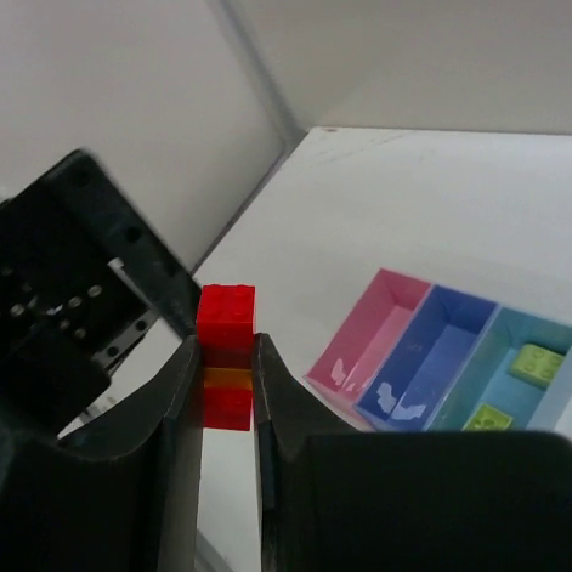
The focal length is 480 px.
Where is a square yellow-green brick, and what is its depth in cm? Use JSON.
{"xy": [538, 364], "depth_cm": 46.6}
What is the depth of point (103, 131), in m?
0.83
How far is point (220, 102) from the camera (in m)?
0.96
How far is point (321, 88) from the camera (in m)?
0.89
